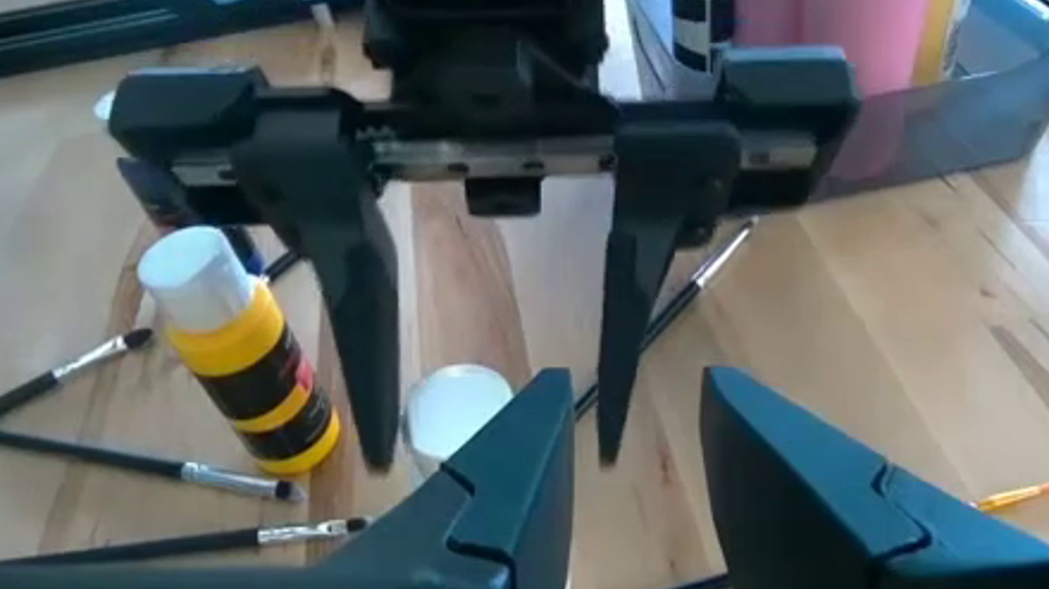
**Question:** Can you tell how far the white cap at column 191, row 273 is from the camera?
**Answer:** It's 225 mm away.

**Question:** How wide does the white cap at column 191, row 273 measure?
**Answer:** About 25 mm, judging by the image.

